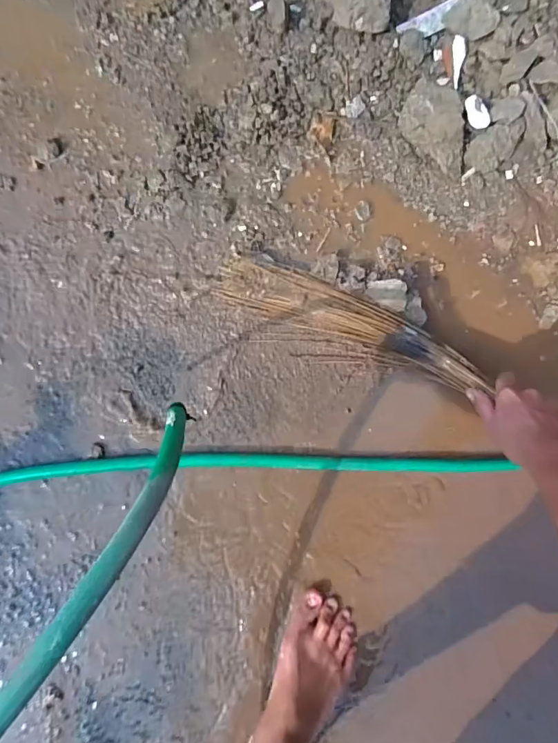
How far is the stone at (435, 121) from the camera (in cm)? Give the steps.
Opposite edges: (445, 85), (446, 174)
Physical size ≈ 13.5 cm
Size in the image = √((446 − 445)² + (174 − 85)²) = 89 px
Focal length ≈ 430 px
Depth = focal length × physical size ÷ size in the image = 430 × 13.5 ÷ 89 = 65.2 cm
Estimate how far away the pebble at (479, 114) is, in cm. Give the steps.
Opposite edges: (473, 94), (481, 130)
Physical size ≈ 5.4 cm
Size in the image = √((481 − 473)² + (130 − 94)²) = 37 px
Depth = focal length × physical size ÷ size in the image = 430 × 5.4 ÷ 37 = 62.8 cm
